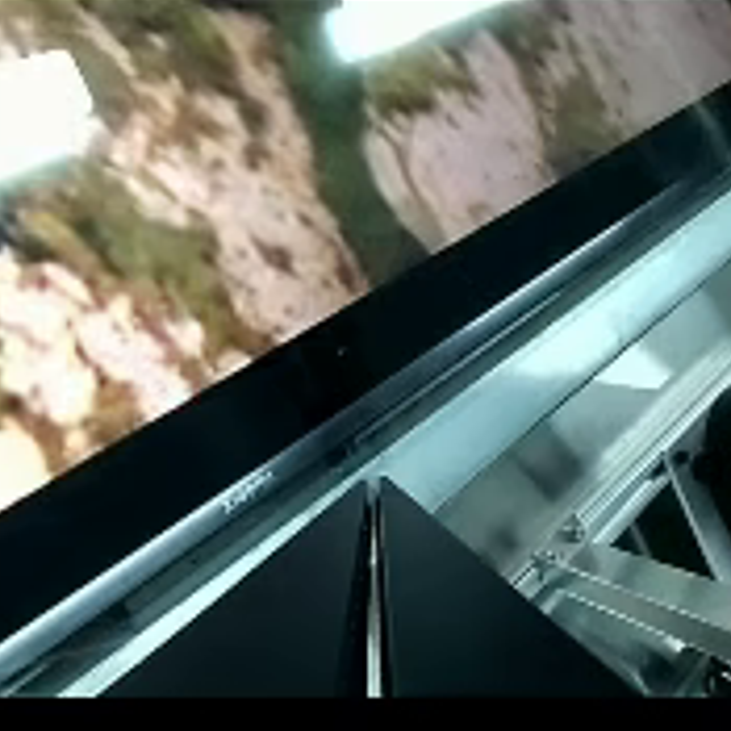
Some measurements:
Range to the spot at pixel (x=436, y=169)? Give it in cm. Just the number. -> 53.7
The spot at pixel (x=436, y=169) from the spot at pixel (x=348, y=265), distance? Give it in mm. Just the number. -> 85
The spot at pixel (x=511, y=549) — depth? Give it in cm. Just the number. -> 51.2
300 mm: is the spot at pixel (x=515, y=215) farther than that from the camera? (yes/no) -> Yes.
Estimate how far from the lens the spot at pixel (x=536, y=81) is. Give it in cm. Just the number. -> 59.5
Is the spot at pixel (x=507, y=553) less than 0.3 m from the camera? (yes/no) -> No.
